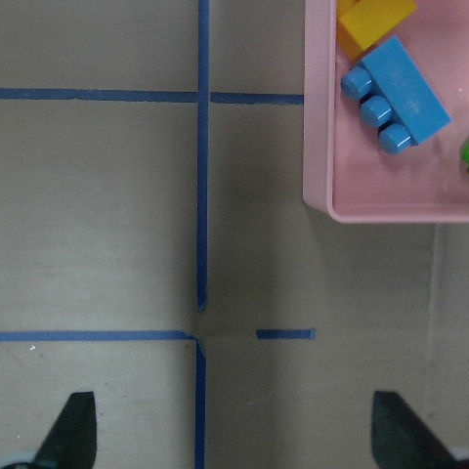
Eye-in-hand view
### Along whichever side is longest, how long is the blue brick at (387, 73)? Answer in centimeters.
Roughly 9.4 cm at its longest.

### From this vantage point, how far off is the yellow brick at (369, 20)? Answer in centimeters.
About 40.3 cm from the camera.

